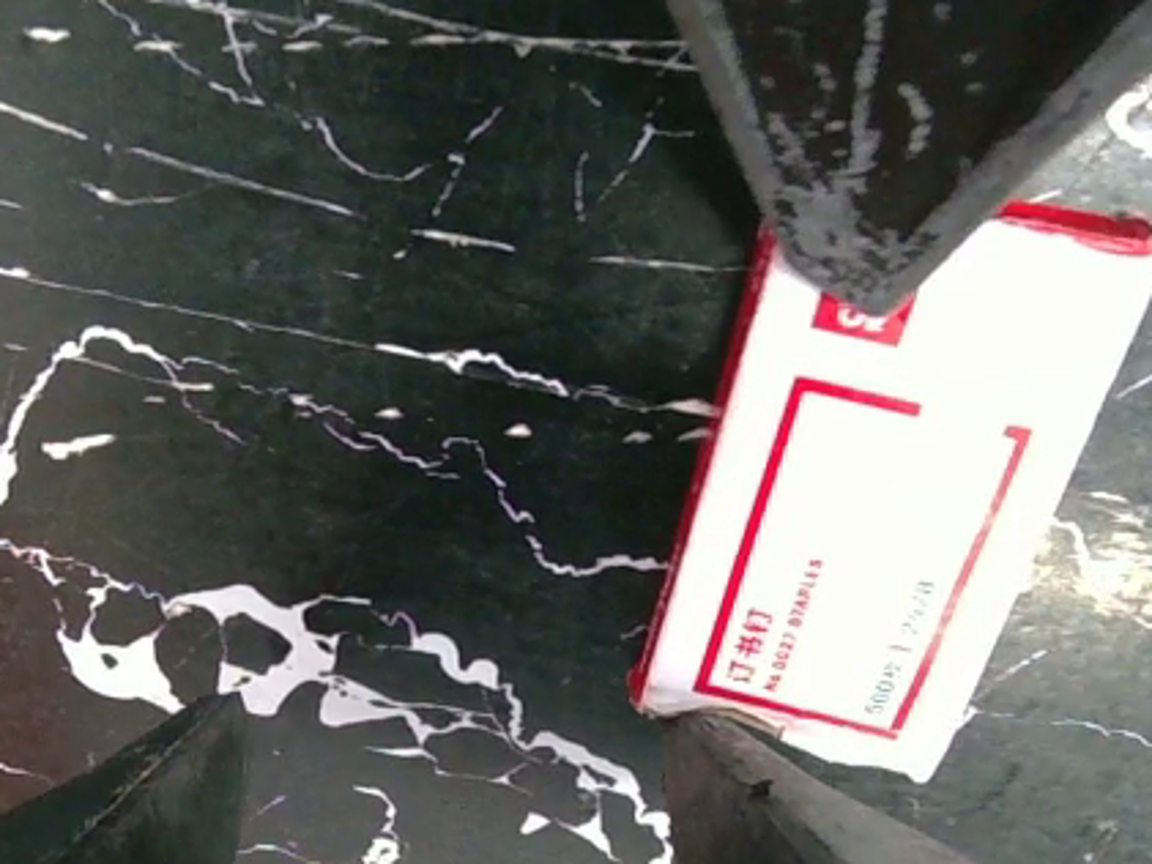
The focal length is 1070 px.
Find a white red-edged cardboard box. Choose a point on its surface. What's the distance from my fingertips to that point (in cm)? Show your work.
Where the fingertips would meet: pixel (449, 725), depth ≈ 14.9 cm
White red-edged cardboard box: pixel (887, 460), depth ≈ 12.1 cm
Ahead = object depth - fingertip depth = 12.1 - 14.9 = -2.8 cm
Right of the fingertips ≈ 5.0 cm
Down from the fingertips ≈ -3.4 cm
Distance = √(ahead² + right² + down²) = √((-2.8)² + 5.0² + (-3.4)²) = 6.7 cm
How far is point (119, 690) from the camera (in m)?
0.167
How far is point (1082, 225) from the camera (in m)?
0.111
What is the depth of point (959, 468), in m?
0.119
